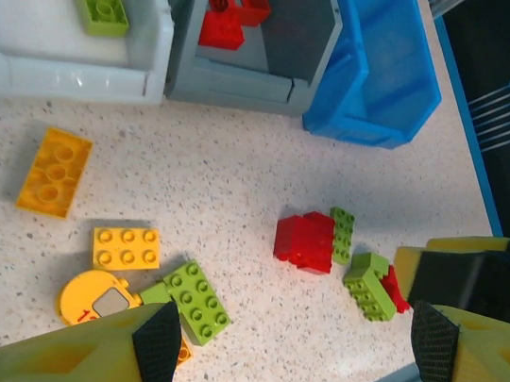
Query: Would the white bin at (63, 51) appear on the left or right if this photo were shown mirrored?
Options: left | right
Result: right
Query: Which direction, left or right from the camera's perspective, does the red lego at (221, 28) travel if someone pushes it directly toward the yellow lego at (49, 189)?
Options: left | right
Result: left
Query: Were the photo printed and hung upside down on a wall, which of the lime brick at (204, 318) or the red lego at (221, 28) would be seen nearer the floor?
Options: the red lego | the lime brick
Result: the red lego
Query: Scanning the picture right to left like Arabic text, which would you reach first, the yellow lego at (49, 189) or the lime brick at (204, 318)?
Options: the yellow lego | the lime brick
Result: the lime brick
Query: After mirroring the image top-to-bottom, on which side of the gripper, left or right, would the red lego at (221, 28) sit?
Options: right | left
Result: left
